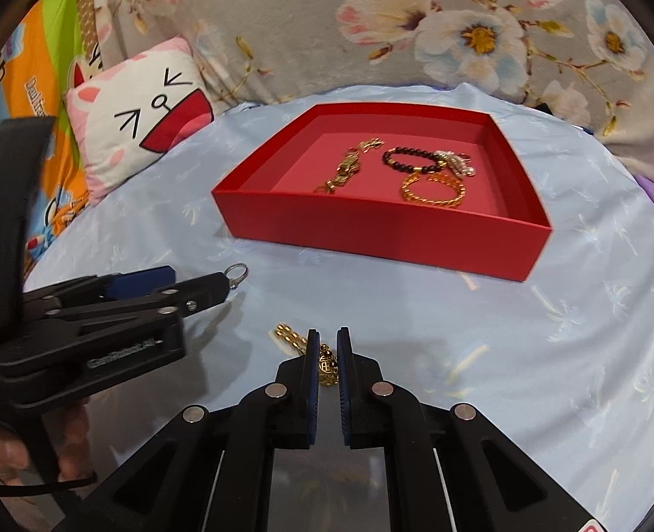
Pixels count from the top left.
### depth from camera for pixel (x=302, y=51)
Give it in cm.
41.8

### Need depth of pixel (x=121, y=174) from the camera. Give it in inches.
16.3

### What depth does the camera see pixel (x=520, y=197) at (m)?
0.168

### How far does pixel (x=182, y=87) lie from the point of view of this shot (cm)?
42.5

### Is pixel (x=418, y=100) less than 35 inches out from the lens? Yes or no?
Yes

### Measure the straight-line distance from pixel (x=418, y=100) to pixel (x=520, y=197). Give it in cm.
29.7

